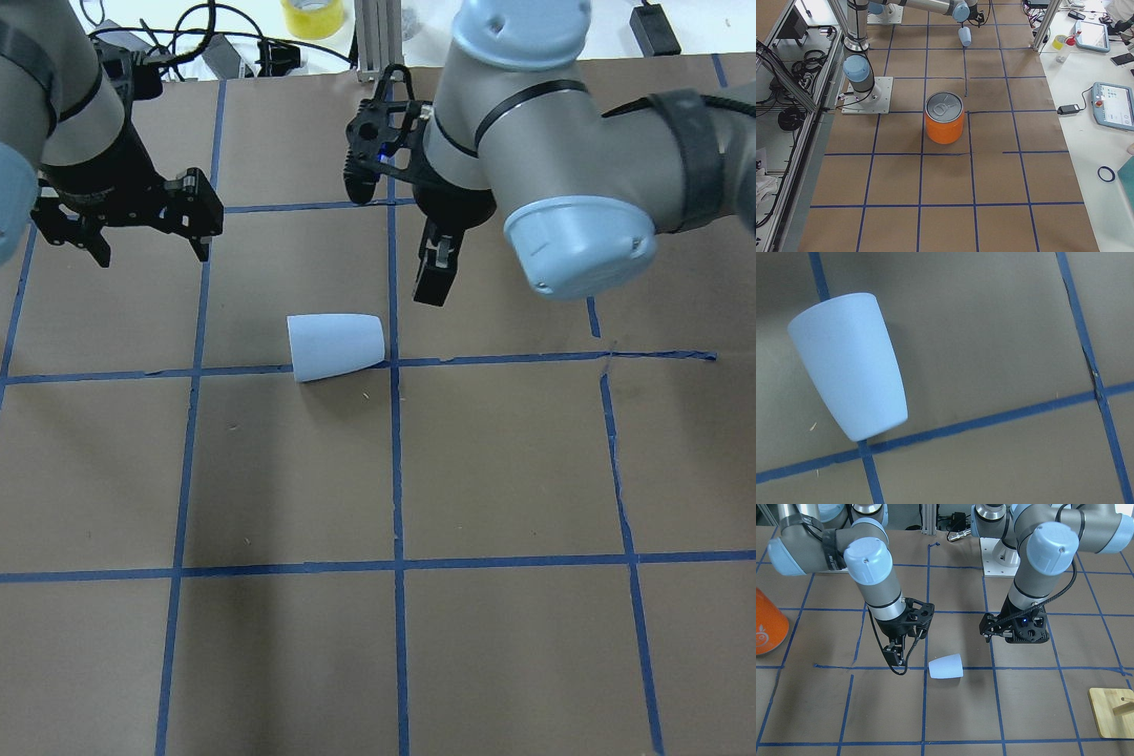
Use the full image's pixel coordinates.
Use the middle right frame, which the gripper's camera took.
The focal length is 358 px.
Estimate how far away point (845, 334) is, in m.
0.268
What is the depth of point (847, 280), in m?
0.346
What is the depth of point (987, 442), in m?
0.347
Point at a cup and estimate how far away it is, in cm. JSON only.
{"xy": [851, 364], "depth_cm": 27.3}
